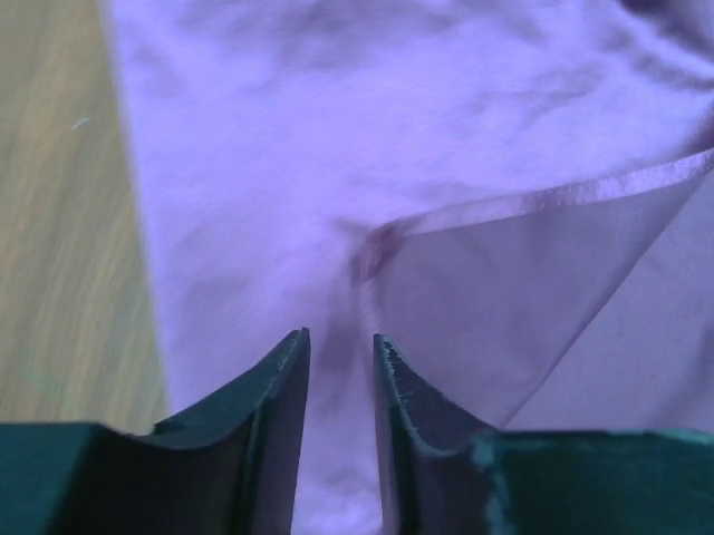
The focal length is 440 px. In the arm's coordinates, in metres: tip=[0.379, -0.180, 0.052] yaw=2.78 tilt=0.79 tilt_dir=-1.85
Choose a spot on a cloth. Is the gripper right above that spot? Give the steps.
Cloth: pixel (470, 178)
Spot straight below the gripper: (350, 323)
Gap right in the picture ≈ 0.050 m
Gap up in the picture ≈ 0.061 m
Picture right, in the arm's axes = (cos(yaw), sin(yaw)) = (cos(2.78), sin(2.78)) = (-0.935, 0.354)
Picture up, in the arm's axes = (-sin(yaw), cos(yaw)) = (-0.354, -0.935)
Move = gap right × picture right + gap up × picture up = 0.050 × (-0.935, 0.354) + 0.061 × (-0.354, -0.935) = (-0.068, -0.039) m
New position = tip + move = (0.379, -0.180) + (-0.068, -0.039) = (0.311, -0.219) m
Length of the move = √((-0.068)² + (-0.039)²) = 0.078 m
Lined up (within 0.02 m)? 0.078 ≥ 0.02, so no
